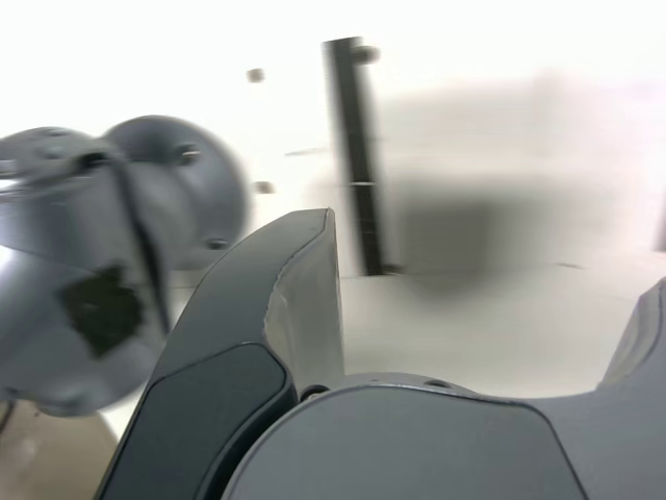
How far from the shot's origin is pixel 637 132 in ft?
0.714

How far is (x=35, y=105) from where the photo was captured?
0.251m

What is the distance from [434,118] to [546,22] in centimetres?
6.8

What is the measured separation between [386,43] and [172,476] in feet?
0.706

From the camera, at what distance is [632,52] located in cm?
20.0

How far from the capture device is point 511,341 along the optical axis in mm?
299

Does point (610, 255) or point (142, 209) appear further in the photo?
point (610, 255)

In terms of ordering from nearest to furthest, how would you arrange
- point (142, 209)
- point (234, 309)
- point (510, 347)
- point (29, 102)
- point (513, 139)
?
point (234, 309) → point (142, 209) → point (513, 139) → point (29, 102) → point (510, 347)

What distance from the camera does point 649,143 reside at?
0.720ft

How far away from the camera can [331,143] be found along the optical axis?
241 millimetres

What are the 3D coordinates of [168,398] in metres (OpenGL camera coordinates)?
(-0.027, -0.024, -0.067)

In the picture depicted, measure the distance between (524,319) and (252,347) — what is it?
26.5cm

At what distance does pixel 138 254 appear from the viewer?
18.5 centimetres

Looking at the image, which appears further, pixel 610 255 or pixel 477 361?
pixel 477 361

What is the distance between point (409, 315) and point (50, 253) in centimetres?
22.5

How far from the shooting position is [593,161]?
228 mm

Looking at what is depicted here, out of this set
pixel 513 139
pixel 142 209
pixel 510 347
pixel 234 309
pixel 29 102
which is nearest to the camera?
pixel 234 309

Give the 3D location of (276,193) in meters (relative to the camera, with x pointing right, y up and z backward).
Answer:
(-0.034, 0.037, -0.262)

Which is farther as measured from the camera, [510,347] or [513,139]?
[510,347]

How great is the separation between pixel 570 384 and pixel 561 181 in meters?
0.172

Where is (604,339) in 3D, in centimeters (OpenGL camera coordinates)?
(19.6, -6.3, -28.8)

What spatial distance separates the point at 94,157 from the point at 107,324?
70 millimetres

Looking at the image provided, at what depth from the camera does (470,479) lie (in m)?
0.049
